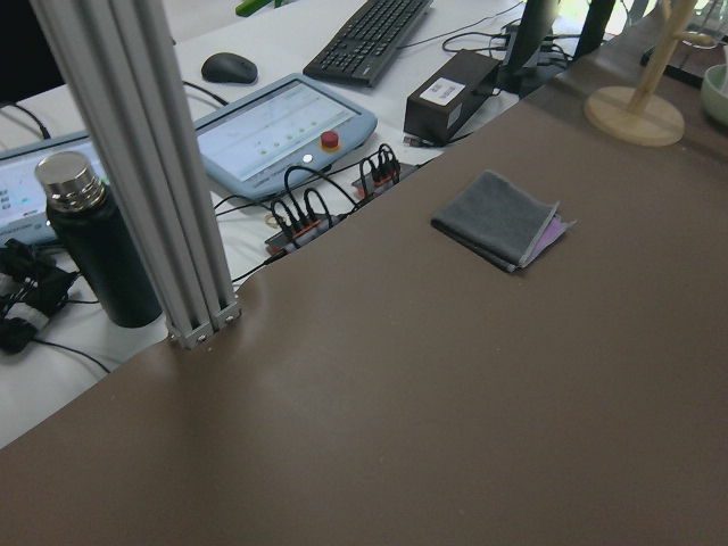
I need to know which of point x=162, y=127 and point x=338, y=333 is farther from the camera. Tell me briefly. Point x=338, y=333 is the farther one.
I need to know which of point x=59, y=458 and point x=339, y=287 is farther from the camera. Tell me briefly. Point x=339, y=287 is the farther one.
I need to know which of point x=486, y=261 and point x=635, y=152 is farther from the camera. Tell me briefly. Point x=635, y=152 is the farther one.
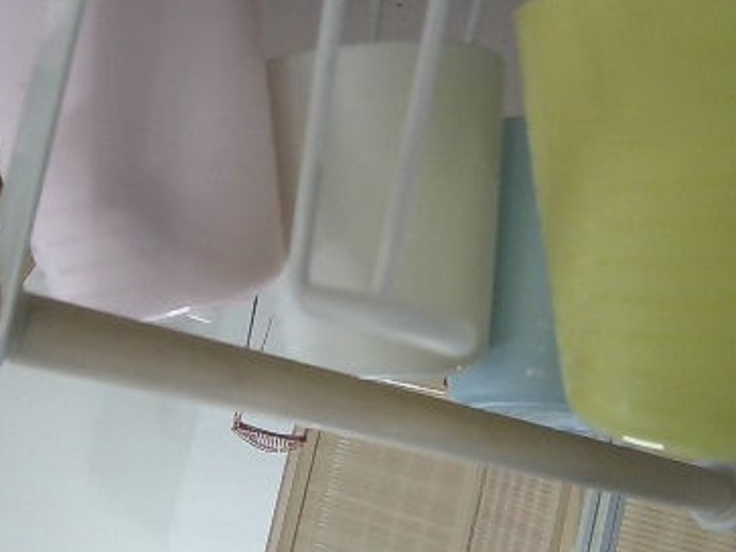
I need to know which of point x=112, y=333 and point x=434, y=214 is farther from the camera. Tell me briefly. Point x=434, y=214 is the farther one.
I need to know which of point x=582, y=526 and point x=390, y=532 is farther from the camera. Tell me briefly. Point x=390, y=532 is the farther one.
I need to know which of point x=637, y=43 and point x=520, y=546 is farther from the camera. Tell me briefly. Point x=520, y=546 is the farther one.
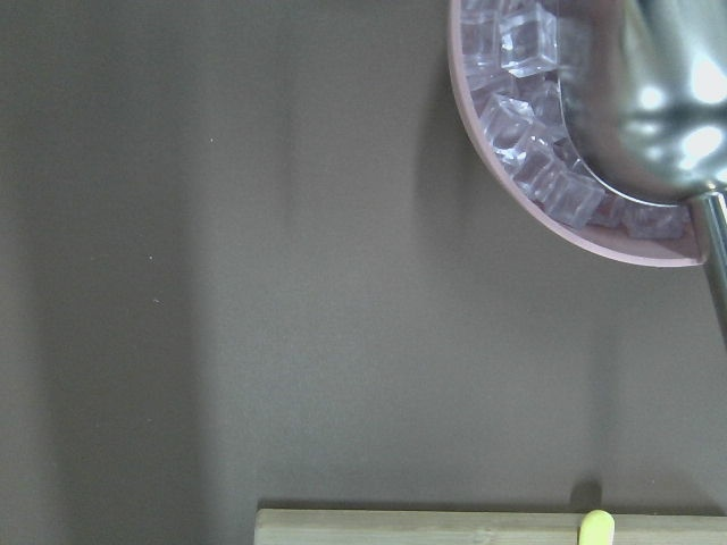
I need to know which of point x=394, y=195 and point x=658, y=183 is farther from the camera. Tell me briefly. Point x=394, y=195 is the farther one.
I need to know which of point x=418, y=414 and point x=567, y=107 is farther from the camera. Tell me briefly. Point x=418, y=414 is the farther one.
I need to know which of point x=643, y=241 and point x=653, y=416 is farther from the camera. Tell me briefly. Point x=653, y=416 is the farther one.
